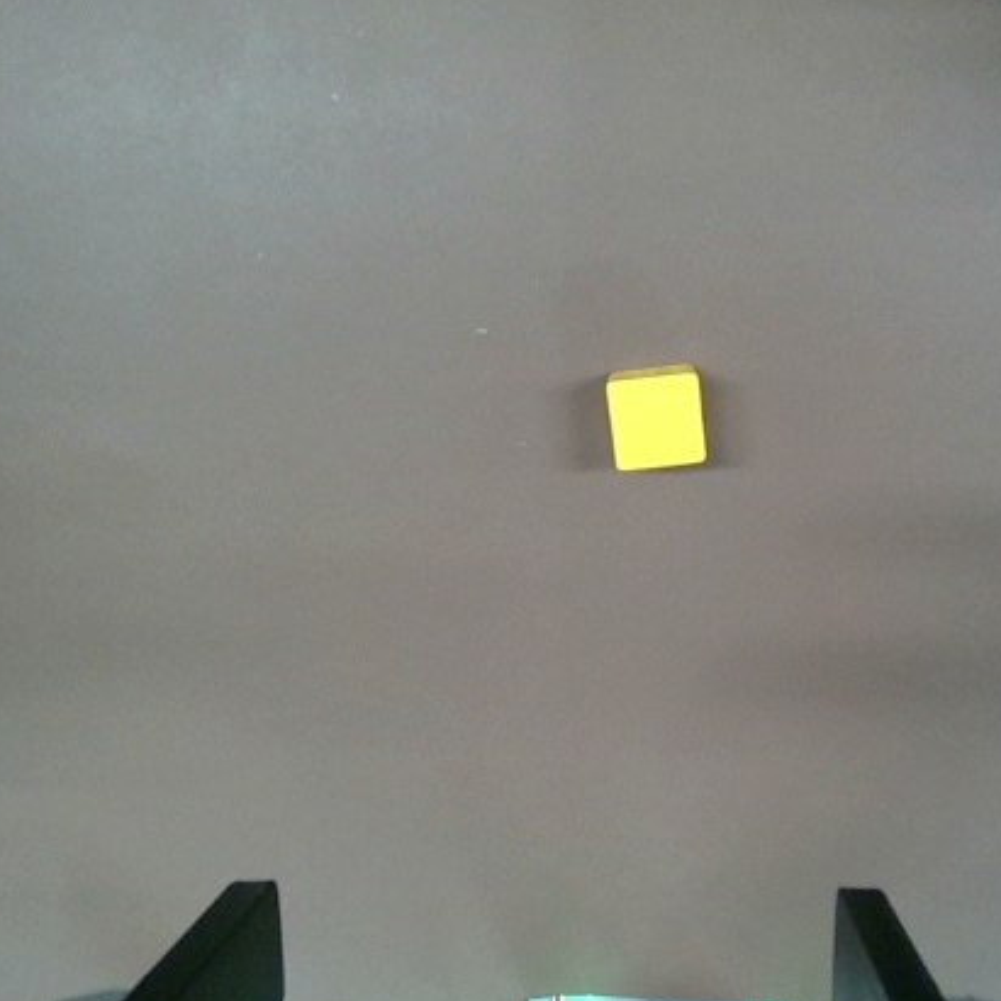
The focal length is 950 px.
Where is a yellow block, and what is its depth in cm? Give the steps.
Pixel: (653, 405)
Edge pixels: (651, 367), (661, 467)
Size in the image = √((661 − 651)² + (467 − 367)²) = 100 px
True size ≈ 5.3 cm
Depth = focal length × true size ÷ size in the image = 950 × 5.3 ÷ 100 = 50.4 cm
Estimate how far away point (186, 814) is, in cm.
64.8
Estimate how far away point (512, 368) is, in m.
0.551
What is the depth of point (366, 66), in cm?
50.2
